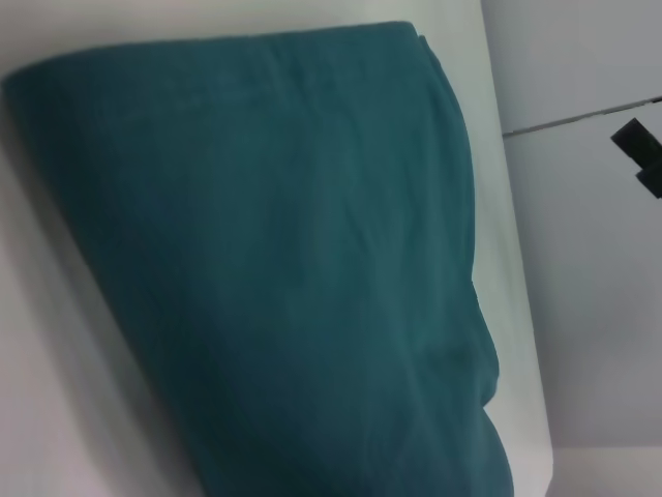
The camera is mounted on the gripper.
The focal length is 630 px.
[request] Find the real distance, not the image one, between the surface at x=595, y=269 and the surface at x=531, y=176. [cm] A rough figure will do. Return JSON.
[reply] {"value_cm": 13}
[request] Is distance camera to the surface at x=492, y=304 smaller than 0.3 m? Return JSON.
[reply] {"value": false}
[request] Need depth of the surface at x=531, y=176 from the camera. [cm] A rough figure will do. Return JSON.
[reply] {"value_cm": 76}
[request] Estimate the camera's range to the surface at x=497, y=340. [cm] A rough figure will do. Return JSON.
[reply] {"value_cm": 56}
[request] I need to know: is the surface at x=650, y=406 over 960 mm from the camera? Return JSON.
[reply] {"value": false}
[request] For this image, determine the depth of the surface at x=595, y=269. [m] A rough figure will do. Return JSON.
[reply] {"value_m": 0.73}
